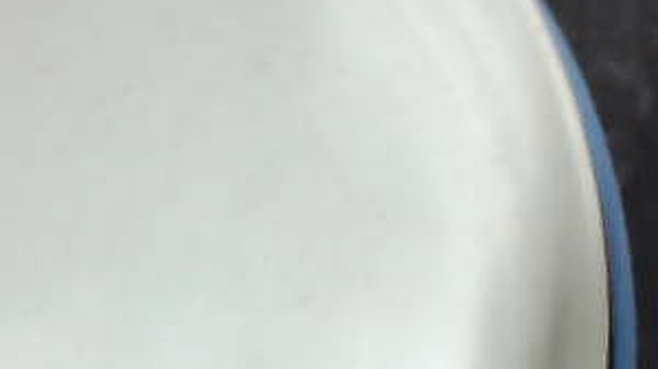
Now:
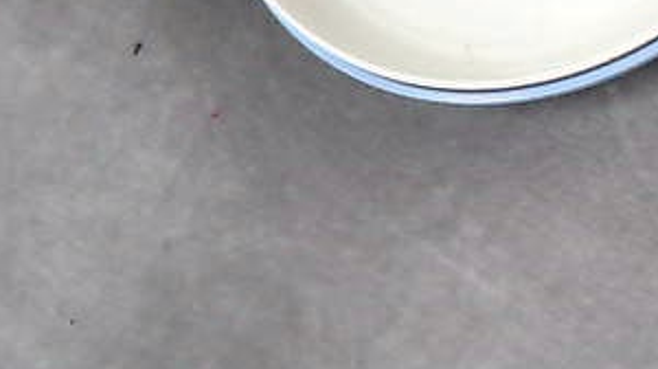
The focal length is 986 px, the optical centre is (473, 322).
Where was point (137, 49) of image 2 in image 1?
out of view
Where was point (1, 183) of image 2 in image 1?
out of view
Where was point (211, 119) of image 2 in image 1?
out of view
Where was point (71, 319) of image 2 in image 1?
out of view
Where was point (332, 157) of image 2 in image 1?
out of view
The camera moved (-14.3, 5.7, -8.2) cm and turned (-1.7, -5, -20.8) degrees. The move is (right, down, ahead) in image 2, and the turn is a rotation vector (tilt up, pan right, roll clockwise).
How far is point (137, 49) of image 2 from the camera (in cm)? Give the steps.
Match in image 1: out of view, so can't triangulate
Depth by eye ≈ 35.5 cm
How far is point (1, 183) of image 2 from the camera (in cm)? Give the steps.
Match in image 1: out of view, so can't triangulate
Depth by eye ≈ 36.6 cm
